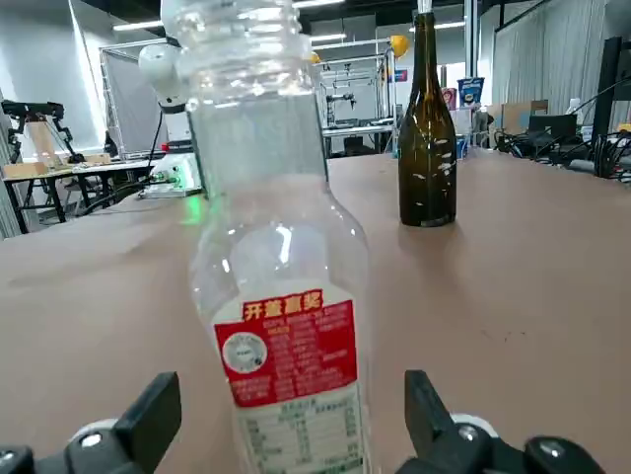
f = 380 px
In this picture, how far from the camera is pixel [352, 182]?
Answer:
103.6 cm.
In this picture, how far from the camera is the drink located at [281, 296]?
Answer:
10.8 cm.
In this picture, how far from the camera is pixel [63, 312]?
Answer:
39.7 cm.
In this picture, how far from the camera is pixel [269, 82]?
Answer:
10.2 cm.
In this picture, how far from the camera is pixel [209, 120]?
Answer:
10.4 cm.
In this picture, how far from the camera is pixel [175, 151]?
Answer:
108.1 cm.
